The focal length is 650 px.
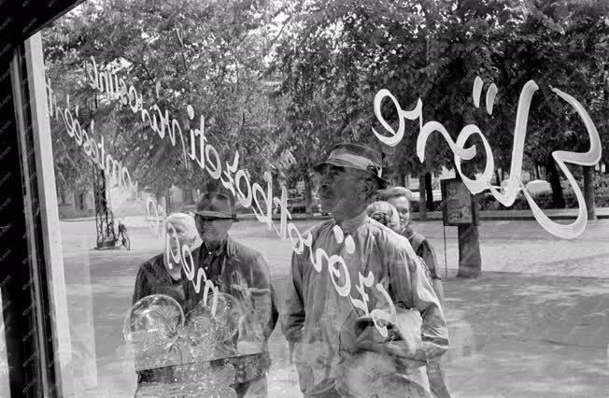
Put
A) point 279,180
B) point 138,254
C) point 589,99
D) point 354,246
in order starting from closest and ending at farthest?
1. point 589,99
2. point 354,246
3. point 279,180
4. point 138,254

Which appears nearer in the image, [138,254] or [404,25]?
[404,25]

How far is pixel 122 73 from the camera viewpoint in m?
3.28

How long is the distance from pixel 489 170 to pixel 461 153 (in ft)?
0.35

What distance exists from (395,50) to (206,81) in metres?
1.18

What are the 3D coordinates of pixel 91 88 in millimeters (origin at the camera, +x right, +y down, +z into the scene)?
(-1104, -573, 3381)

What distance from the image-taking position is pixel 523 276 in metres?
2.21

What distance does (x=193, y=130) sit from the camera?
10.0 ft

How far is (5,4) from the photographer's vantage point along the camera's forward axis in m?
2.92

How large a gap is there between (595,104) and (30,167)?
277cm

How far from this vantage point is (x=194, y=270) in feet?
9.85

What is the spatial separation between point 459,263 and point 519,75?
67 cm

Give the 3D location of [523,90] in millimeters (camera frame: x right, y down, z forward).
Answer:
(665, -330, 1982)

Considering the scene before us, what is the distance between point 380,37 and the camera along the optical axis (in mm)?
2256

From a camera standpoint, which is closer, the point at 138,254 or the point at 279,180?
the point at 279,180

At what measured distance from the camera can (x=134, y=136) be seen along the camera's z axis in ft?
10.7

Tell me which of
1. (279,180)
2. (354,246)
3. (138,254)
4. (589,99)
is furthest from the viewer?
(138,254)

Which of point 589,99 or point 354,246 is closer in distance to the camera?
point 589,99

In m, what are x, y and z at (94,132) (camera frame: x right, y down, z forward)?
(-1.08, -0.34, 3.36)

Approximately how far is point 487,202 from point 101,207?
7.28ft

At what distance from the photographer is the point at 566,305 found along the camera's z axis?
210cm

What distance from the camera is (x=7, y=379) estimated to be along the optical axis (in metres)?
3.44

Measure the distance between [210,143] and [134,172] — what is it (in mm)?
565
